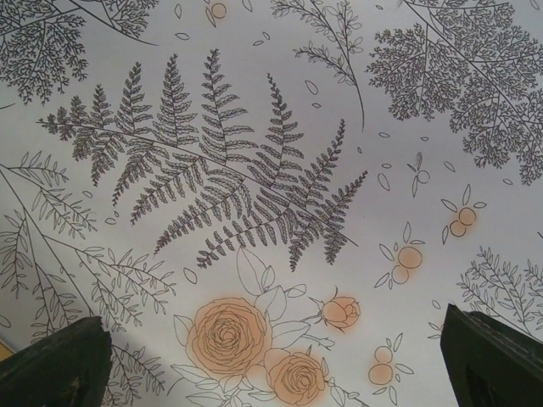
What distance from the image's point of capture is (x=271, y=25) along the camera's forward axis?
17.9cm

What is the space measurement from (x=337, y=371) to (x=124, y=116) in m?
0.164

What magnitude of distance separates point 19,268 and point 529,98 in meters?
0.269

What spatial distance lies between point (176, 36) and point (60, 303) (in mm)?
139

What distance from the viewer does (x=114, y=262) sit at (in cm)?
17.5

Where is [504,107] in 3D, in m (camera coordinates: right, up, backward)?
(0.121, 0.050, -0.187)

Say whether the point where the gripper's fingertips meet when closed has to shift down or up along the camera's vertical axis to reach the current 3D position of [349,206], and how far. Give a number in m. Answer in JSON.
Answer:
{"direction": "up", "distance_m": 0.033}

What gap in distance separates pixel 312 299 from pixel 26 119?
0.162m

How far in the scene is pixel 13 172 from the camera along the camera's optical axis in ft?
0.564

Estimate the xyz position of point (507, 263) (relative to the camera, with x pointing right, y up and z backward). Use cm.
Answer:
(12.4, -3.1, -18.7)

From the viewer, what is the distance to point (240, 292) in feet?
0.587

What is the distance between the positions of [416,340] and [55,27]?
23.4cm

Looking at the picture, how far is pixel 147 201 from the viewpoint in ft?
0.577

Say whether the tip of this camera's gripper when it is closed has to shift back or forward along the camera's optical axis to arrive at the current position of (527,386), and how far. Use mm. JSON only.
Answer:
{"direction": "back", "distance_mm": 27}

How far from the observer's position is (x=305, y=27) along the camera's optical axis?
180 millimetres

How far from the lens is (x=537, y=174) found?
188mm

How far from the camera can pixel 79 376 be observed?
0.082 meters

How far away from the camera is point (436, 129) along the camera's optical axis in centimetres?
18.5

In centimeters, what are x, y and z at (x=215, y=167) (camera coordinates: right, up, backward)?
(-2.7, 1.7, -17.8)

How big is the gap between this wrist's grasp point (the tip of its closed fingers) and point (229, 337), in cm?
9.3

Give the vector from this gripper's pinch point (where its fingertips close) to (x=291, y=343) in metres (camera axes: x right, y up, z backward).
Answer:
(0.007, -0.035, -0.086)

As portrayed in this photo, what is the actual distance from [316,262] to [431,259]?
6.0 centimetres
